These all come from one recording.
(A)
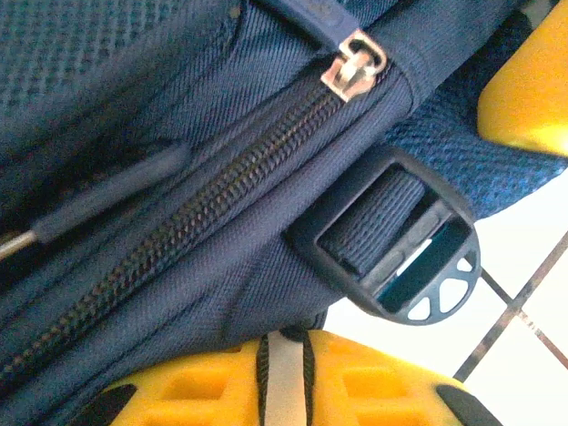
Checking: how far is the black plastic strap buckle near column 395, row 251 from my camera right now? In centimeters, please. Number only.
7.4

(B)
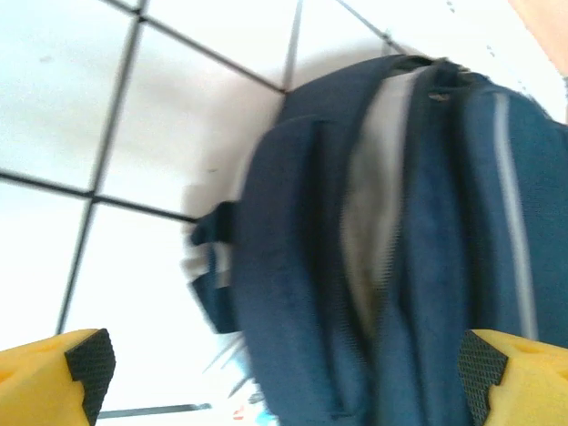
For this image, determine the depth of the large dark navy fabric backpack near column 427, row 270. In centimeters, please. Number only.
17.5

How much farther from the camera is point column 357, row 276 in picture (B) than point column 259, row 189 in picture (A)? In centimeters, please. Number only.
10.2

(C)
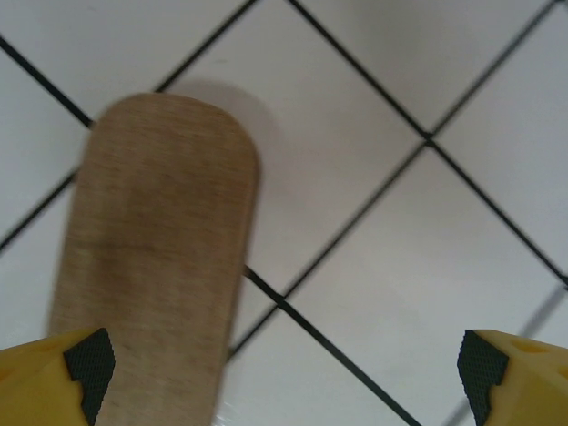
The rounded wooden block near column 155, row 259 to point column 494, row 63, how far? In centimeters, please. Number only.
17.6

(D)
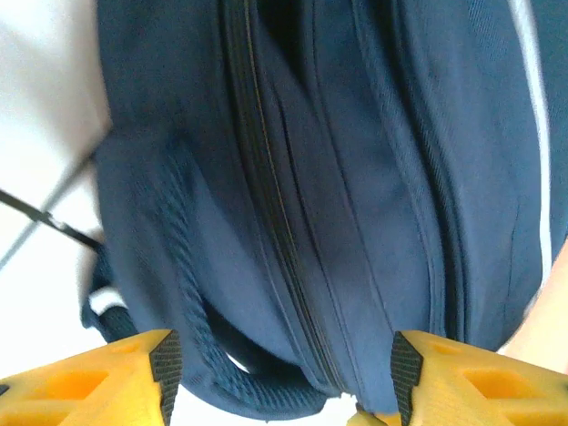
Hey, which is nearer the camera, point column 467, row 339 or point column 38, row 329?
point column 38, row 329

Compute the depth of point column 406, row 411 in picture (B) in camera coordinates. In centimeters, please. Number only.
16.1

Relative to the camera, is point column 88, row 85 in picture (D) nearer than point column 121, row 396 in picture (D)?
No

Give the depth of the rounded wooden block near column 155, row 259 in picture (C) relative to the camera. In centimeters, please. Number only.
12.3

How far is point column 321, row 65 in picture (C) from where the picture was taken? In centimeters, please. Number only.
16.0

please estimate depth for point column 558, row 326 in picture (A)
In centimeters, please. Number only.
11.5

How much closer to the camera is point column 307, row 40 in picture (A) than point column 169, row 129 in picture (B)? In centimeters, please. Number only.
11.9

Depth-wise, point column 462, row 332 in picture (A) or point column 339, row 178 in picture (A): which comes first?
point column 339, row 178 in picture (A)

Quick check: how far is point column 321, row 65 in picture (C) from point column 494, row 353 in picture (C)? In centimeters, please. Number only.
12.9

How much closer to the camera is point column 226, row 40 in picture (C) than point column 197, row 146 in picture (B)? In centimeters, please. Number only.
5.0

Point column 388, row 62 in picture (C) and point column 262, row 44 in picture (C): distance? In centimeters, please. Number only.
5.7

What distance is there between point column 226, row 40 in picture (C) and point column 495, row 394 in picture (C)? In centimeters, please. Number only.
15.5

